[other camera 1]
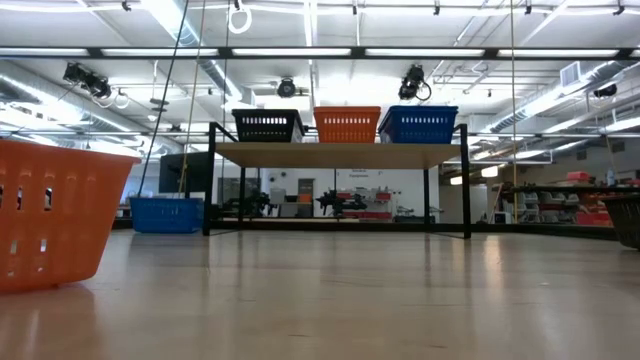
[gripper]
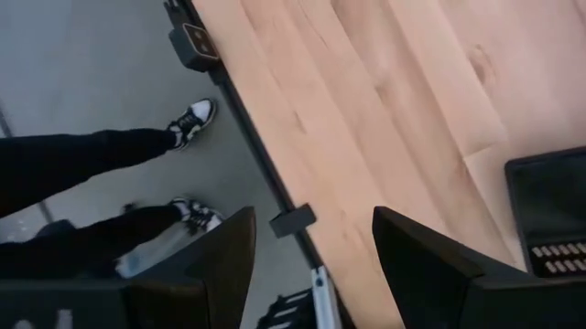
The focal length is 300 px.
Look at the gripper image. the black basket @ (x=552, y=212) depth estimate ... 27.0 cm
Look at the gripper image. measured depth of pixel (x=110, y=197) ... 156.3 cm
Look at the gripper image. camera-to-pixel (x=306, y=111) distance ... 36.0 cm
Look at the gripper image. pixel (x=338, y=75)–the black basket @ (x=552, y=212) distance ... 24.9 cm
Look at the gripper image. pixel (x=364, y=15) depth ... 32.3 cm
